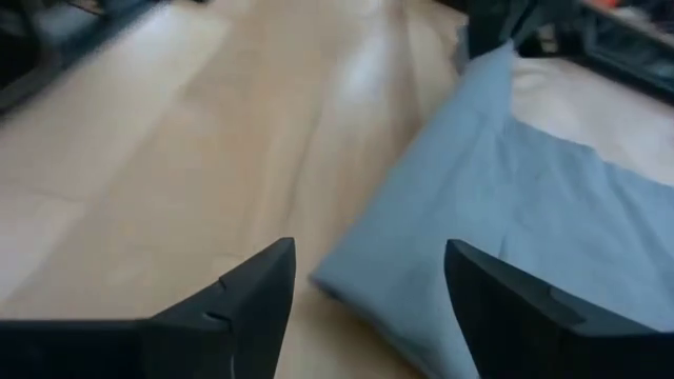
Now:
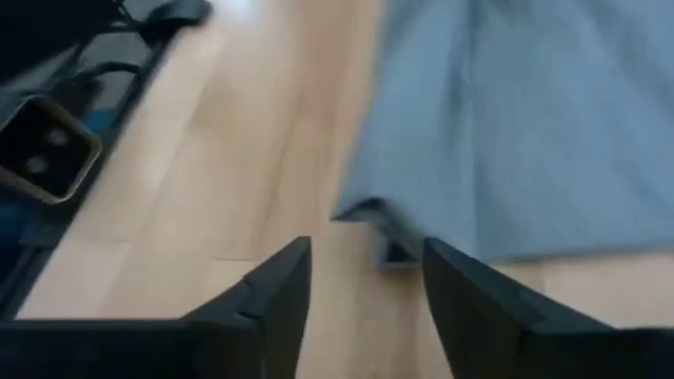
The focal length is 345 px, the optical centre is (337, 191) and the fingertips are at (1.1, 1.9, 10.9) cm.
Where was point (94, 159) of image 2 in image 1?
[46, 69]
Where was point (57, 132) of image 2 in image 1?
[14, 15]
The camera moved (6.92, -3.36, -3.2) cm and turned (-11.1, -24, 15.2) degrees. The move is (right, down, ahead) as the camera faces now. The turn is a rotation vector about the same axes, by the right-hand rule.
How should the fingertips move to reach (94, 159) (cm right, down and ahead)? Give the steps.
In image 1: (46, 69)
Lens distortion: small
With the camera's turn undone = (46, 69) rotated by (11.1, 24, -15.2) degrees = (202, 78)
Parallax in x = 202 - 94 = 108 px
Pixels from centre = 202 - 337 = -135 px
Depth = (focal length × move right - pixels from centre × move ahead) / parallax = (345 × 6.92 - (-135) × (-3.2)) / 108 = (2387.4 - 432) / 108 = 1955.4 / 108 = 18.1 cm
Right of the camera ≈ -12.9 cm
Down from the camera ≈ -1.7 cm
From the fingertips = (right, down, depth) - fingertips = (-12.9, -1.7, 18.1) - (1.1, 1.9, 10.9) = (-14.0, -3.6, 7.2) cm
Between the fingers? no
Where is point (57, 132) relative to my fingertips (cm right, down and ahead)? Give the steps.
In image 1: (14, 15)
Lens distortion: small
With the camera's turn undone = (14, 15) rotated by (11.1, 24, -15.2) degrees = (169, 44)
Parallax in x = 169 - 57 = 112 px
Pixels from centre = 169 - 337 = -168 px
Depth = (focal length × move right - pixels from centre × move ahead) / parallax = (345 × 6.92 - (-168) × (-3.2)) / 112 = (2387.4 - 537.6) / 112 = 1849.8 / 112 = 16.5 cm
Right of the camera ≈ -13.6 cm
Down from the camera ≈ -2.9 cm
From the fingertips = (right, down, depth) - fingertips = (-13.6, -2.9, 16.5) - (1.1, 1.9, 10.9) = (-14.7, -4.8, 5.6) cm
Between the fingers? no
